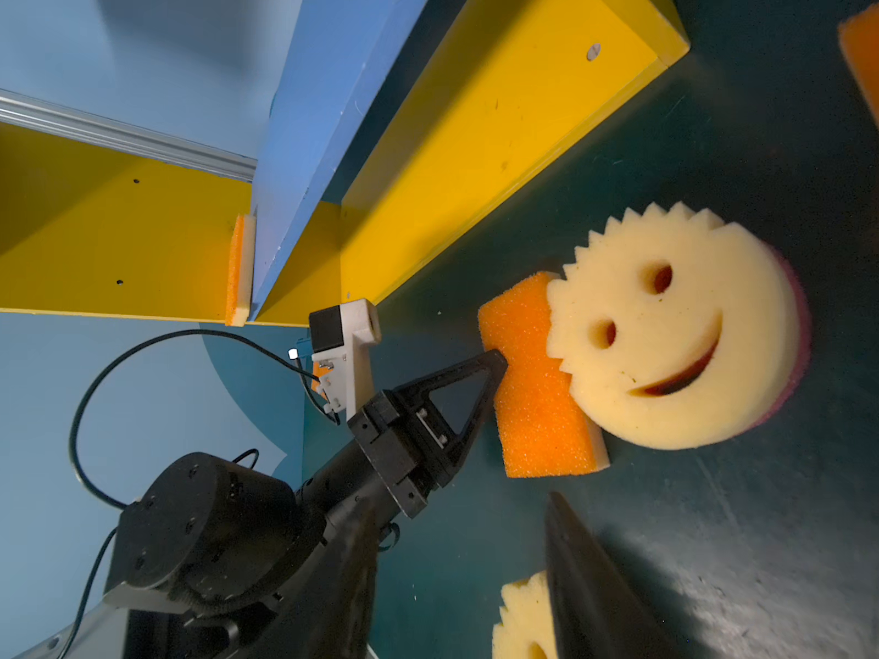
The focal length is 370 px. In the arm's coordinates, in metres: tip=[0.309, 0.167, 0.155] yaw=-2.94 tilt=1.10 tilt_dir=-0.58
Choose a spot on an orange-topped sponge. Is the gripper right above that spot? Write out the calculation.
Orange-topped sponge: at (550, 437)
Spot straight below the gripper: (696, 451)
Error right in the picture: about -0.070 m
Error up in the picture: about 0.001 m
Picture right, in the arm's axes = (cos(yaw), sin(yaw)) = (cos(-2.94), sin(-2.94)) = (-0.980, -0.200)
Picture up, in the arm's axes = (-sin(yaw), cos(yaw)) = (0.200, -0.980)
Move = error right * picture right + error up * picture up = -0.070 * (-0.980, -0.200) + 0.001 * (0.200, -0.980) = (0.069, 0.013) m
Goal = tip + move = (0.309, 0.167) + (0.069, 0.013) = (0.378, 0.180) m
Distance to move = sqrt(0.069^2 + 0.013^2) = 0.070 m
Lined up (within 0.02 m)? 0.070 >= 0.02, so no
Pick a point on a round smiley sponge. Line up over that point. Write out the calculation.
Round smiley sponge: at (678, 335)
Spot straight below the gripper: (696, 451)
Error right in the picture: about 0.015 m, ignoring height (the point only appears left of the landing spot because of the viewpoint)
Error up in the picture: about 0.048 m
Picture right, in the arm's axes = (cos(yaw), sin(yaw)) = (cos(-2.94), sin(-2.94)) = (-0.980, -0.200)
Picture up, in the arm's axes = (-sin(yaw), cos(yaw)) = (0.200, -0.980)
Move = error right * picture right + error up * picture up = 0.015 * (-0.980, -0.200) + 0.048 * (0.200, -0.980) = (-0.005, -0.050) m
Goal = tip + move = (0.309, 0.167) + (-0.005, -0.050) = (0.304, 0.117) m
Distance to move = sqrt((-0.005)^2 + (-0.050)^2) = 0.050 m
Lined up already (within 0.02 m)? 0.050 >= 0.02, so no
